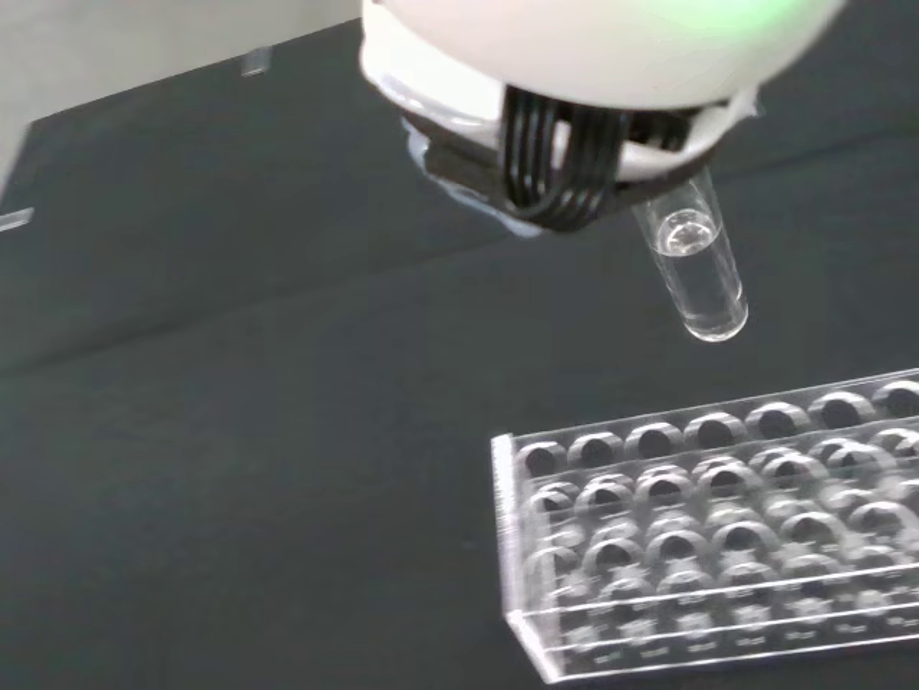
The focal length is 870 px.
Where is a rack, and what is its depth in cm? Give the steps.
Position in the image: (718, 519)
Edge pixels: (700, 407), (731, 661)
Size in pixels = sqrt((731 - 700)^2 + (661 - 407)^2) = 256 px
Physical size ≈ 11.3 cm
Distance from the camera = focal length * physical size / size in pixels = 870 * 11.3 / 256 = 38.4 cm
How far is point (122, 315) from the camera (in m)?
0.616
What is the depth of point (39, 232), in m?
0.712
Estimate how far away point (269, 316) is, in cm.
57.4
